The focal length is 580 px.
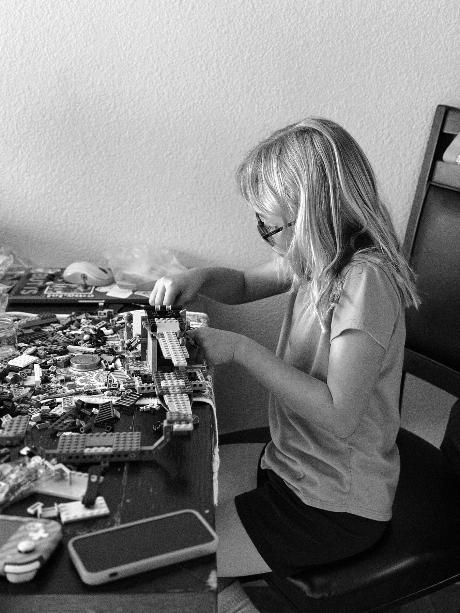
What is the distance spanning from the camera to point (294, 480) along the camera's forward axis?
3.15 feet

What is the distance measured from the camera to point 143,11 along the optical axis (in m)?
1.34

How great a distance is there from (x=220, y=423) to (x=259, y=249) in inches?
21.5

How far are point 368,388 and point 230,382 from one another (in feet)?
2.89

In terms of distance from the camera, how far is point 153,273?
4.67ft

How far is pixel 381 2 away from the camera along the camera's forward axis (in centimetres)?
137

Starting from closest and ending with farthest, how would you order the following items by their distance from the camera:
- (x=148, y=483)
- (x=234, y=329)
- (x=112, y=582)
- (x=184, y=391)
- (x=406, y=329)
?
(x=112, y=582) < (x=148, y=483) < (x=184, y=391) < (x=406, y=329) < (x=234, y=329)

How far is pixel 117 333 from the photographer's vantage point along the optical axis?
111 centimetres

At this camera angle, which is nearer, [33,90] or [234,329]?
[33,90]

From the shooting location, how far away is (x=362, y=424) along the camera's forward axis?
0.95m

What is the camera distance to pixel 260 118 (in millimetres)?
1453

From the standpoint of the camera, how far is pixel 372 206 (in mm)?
921

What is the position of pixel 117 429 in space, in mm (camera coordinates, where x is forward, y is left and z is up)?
(802, 155, -169)

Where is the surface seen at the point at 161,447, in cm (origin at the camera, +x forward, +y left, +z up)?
(75, 9, -18)

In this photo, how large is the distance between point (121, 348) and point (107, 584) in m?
0.55

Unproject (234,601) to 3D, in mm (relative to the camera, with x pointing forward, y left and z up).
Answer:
(1259, -11, -637)

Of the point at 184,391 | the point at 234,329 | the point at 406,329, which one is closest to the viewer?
the point at 184,391

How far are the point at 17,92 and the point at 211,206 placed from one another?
0.54 metres

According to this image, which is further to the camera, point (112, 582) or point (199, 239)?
point (199, 239)

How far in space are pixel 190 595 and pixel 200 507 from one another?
12 cm

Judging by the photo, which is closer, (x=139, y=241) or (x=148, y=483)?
(x=148, y=483)

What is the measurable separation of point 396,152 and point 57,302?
0.92 meters

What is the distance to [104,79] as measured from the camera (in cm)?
139
